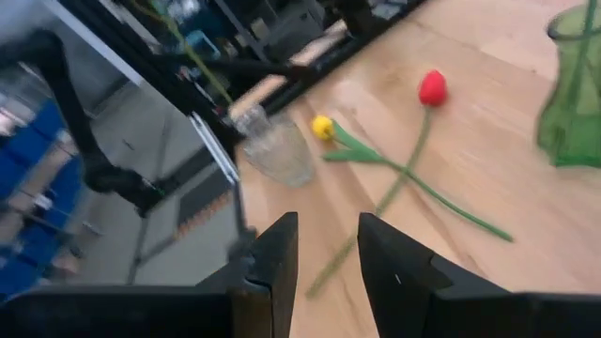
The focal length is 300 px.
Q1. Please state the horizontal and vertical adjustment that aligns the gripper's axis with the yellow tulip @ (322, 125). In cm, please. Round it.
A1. Move the gripper 2 cm right and 4 cm down.

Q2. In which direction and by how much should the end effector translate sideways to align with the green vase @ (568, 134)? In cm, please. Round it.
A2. Should be 21 cm right.

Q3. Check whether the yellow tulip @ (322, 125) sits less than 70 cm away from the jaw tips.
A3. yep

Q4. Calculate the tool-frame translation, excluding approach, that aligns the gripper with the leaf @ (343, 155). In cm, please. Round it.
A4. The alignment correction needed for the leaf @ (343, 155) in the end effector's frame is 5 cm right and 8 cm down.

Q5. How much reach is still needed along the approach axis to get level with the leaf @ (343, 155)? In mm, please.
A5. Looks like 317 mm.

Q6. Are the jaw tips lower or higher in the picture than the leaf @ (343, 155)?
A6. The jaw tips are lower in the picture.

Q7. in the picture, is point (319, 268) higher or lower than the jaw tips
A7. Point (319, 268) is lower in the picture.

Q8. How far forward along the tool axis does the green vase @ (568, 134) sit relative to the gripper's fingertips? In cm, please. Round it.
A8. I'd say 14 cm.

